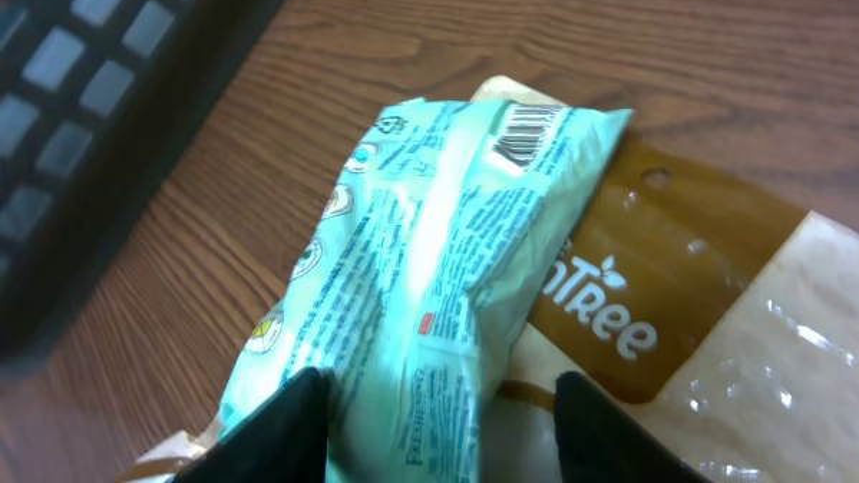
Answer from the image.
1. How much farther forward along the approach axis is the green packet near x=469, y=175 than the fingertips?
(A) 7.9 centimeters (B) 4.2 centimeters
B
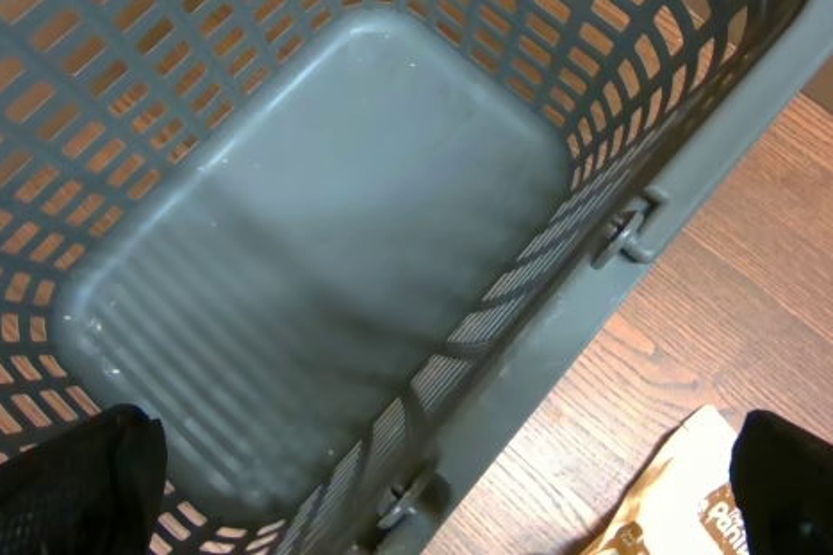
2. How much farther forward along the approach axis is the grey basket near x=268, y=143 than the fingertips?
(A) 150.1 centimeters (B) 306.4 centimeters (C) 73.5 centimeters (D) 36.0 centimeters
D
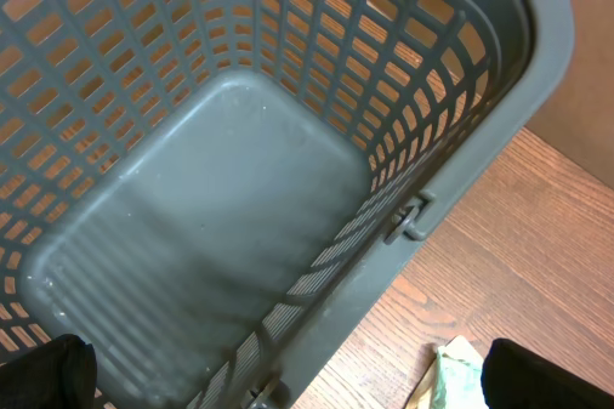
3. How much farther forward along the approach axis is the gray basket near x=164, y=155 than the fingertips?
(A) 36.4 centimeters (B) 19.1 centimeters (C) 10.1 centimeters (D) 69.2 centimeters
A
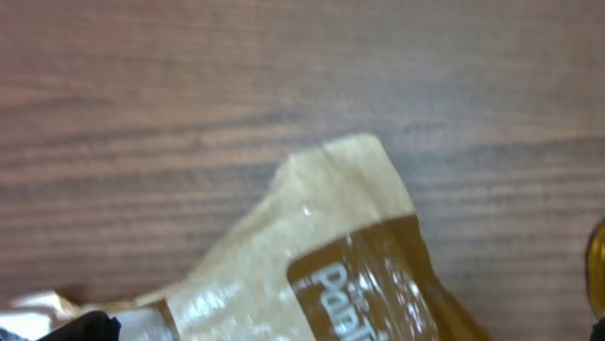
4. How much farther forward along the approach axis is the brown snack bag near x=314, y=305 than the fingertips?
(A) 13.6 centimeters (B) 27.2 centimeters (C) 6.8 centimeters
C
